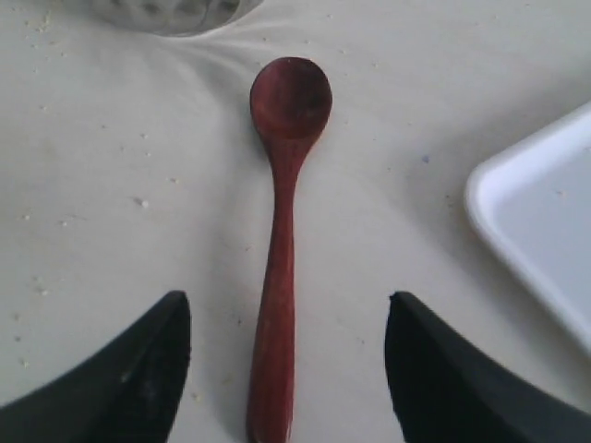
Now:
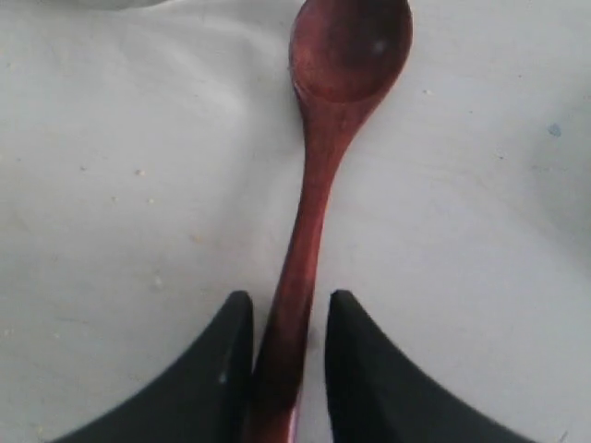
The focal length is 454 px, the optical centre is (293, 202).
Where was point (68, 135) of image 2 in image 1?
[97, 105]
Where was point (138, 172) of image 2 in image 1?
[143, 135]
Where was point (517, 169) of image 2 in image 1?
[398, 177]
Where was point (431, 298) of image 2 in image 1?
[331, 241]
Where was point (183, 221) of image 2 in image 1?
[170, 170]
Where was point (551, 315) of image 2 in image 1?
[405, 261]
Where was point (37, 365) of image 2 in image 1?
[48, 241]
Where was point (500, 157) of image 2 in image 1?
[389, 168]
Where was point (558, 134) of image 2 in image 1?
[427, 161]
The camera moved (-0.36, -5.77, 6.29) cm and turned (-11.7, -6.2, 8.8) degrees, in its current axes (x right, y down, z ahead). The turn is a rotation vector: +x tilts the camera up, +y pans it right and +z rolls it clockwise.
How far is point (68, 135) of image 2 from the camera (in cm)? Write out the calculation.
Same point in image 1: (97, 105)
Lens distortion: small
Corrected for the turn = (97, 105) rotated by (11.7, 6.2, -8.8) degrees = (124, 38)
Disparity in y = 38 − 135 = -97 px
Pixels from centre = 38 − 202 = -164 px
Depth = (focal length × move down − pixels from centre × move ahead) / disparity = (454 × (-5.77) − (-164) × 6.29) / (-97) = (-2619.58 − (-1031.56)) / (-97) = -1588.02 / (-97) = 16.4 cm
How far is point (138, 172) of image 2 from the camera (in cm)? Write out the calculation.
Same point in image 1: (143, 135)
Lens distortion: small
Corrected for the turn = (143, 135) rotated by (11.7, 6.2, -8.8) degrees = (174, 61)
Disparity in y = 61 − 172 = -111 px
Pixels from centre = 61 − 202 = -141 px
Depth = (focal length × move down − pixels from centre × move ahead) / disparity = (454 × (-5.77) − (-141) × 6.29) / (-111) = (-2619.58 − (-886.89)) / (-111) = -1732.69 / (-111) = 15.6 cm
